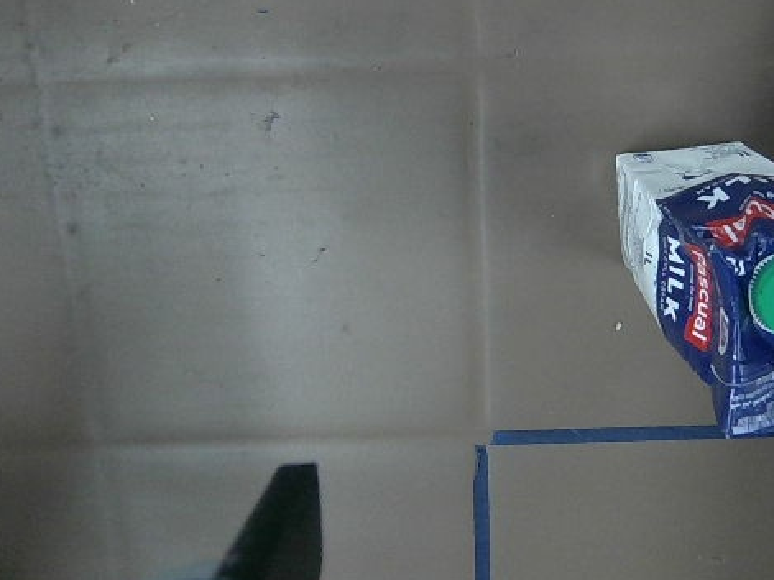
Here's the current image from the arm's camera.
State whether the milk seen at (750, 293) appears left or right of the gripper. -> right
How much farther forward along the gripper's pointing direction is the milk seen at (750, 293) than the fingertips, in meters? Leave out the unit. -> 0.12
